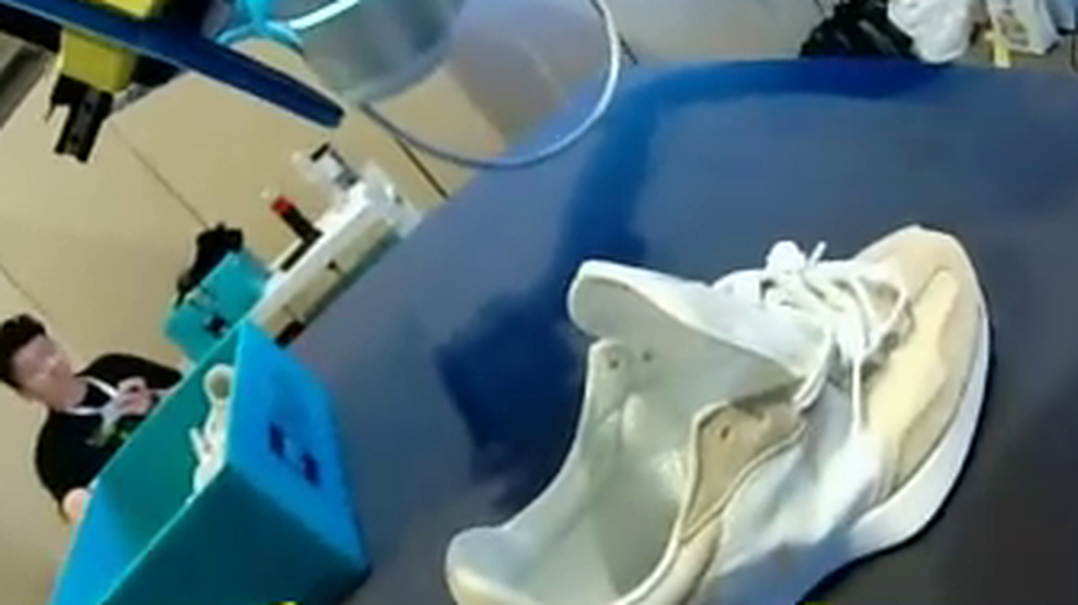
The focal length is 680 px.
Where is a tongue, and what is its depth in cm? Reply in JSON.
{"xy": [658, 297], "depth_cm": 20.8}
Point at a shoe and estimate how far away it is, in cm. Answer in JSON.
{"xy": [786, 410], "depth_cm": 22.9}
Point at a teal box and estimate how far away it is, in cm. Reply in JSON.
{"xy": [168, 555], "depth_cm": 40.9}
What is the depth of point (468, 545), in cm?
25.0
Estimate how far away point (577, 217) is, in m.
0.706
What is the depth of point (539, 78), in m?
2.150
